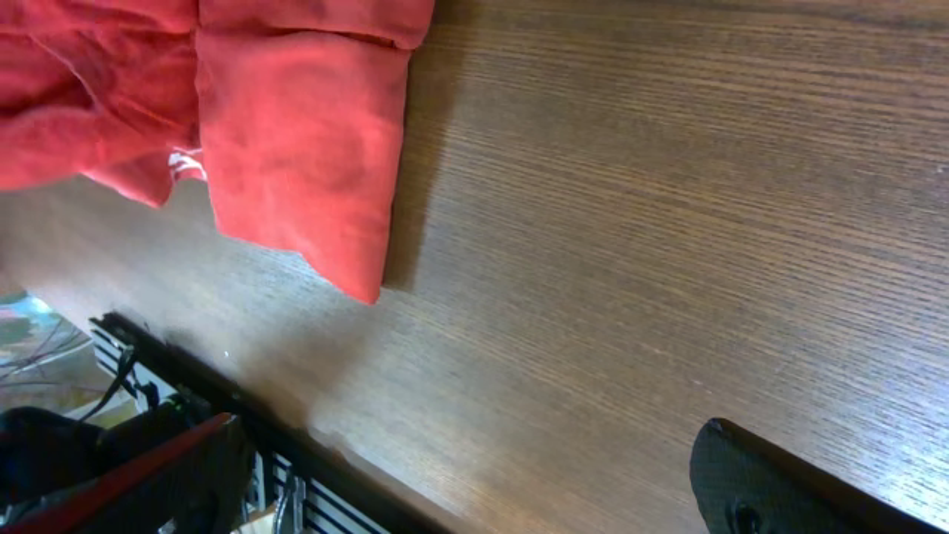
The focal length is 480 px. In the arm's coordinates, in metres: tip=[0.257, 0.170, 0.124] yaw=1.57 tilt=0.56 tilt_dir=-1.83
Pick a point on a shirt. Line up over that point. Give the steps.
Shirt: pixel (297, 134)
Going straight down, the gripper lands at: (635, 269)
Error right in the image ~ -0.171 m
Error up in the image ~ 0.054 m
Image right, in the arm's axes = (cos(yaw), sin(yaw)) = (cos(1.57), sin(1.57)) = (0.001, 1.000)
Image up, in the arm's axes = (-sin(yaw), cos(yaw)) = (-1.000, 0.001)
Move = error right * image right + error up * image up = -0.171 * (0.001, 1.000) + 0.054 * (-1.000, 0.001) = (-0.054, -0.171) m
Goal = tip + move = (0.257, 0.170) + (-0.054, -0.171) = (0.203, -0.001) m
Distance to move = sqrt((-0.054)**2 + (-0.171)**2) = 0.179 m
Lined up before the move (within 0.02 m)? 0.179 >= 0.02, so no
